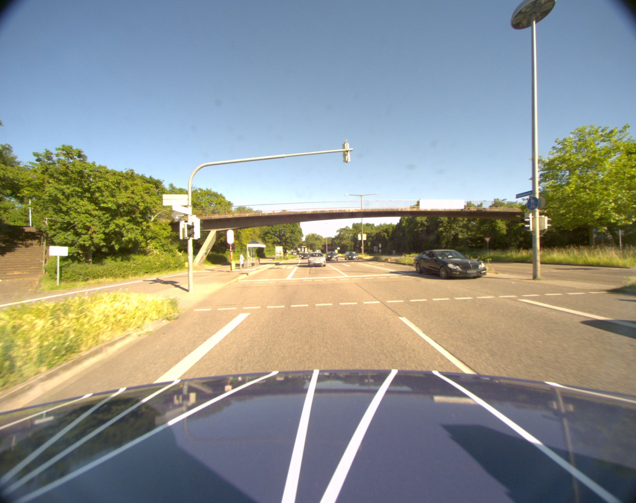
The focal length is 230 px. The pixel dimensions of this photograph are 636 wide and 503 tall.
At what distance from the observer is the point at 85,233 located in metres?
11.9

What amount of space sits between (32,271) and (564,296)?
89.1 ft

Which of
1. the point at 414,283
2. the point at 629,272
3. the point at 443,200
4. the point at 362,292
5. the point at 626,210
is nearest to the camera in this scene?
the point at 362,292

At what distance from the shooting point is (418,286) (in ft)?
33.2

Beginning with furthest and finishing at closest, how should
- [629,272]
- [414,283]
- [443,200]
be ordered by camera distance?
1. [443,200]
2. [629,272]
3. [414,283]

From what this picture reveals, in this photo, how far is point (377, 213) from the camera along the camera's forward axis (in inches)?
1044

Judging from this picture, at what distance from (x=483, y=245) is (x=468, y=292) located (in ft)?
159

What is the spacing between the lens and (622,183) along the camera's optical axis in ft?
56.2

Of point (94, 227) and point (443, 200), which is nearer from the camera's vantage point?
point (94, 227)

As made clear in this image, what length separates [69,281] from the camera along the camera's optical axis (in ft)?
39.3

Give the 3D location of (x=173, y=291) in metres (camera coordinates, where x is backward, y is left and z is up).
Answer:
(-10.55, 6.63, -1.84)

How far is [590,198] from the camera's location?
53.4ft

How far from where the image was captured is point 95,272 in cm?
1281

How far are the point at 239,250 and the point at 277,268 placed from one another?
19.5 m

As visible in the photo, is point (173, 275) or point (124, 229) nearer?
point (124, 229)

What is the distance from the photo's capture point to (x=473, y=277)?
12028 mm

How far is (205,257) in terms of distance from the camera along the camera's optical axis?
86.6 feet

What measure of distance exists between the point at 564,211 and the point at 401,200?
13.6 metres

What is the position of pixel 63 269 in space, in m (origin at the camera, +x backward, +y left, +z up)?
(-11.98, 13.25, -0.95)

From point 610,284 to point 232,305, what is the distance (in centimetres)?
1444

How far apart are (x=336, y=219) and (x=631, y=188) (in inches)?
903

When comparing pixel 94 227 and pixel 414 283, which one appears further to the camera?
pixel 94 227

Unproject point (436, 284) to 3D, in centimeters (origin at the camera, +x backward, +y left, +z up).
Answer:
(-1056, -541, -151)
